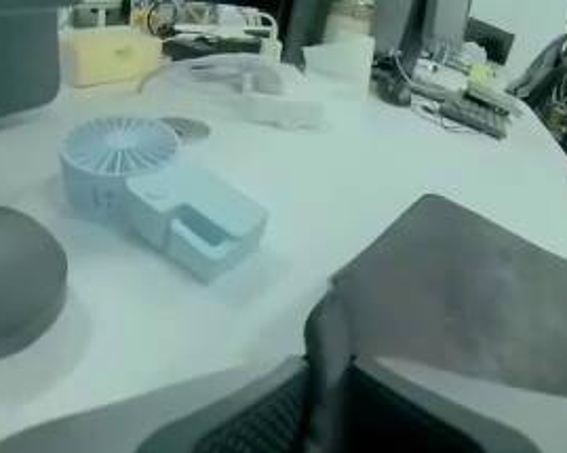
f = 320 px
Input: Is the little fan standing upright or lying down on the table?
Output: Lying down
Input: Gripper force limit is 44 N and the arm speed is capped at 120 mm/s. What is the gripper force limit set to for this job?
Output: The gripper force limit is 44 N.
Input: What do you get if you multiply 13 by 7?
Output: 91
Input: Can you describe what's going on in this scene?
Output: The camera looks across a white tabletop with a pale blue portable fan resting on it and a dark, flat-looking object to the right. Further back there is a cluttered work area with cables, a keyboard and a yellowish block. Dark gripper parts show along the bottom edge.
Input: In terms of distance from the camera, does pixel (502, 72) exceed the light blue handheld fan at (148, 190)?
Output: Yes
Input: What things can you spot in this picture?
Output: A light blue fan, a yellowish block, cables, a keyboard, a white table and dark gripper parts
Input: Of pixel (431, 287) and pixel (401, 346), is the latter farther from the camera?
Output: No
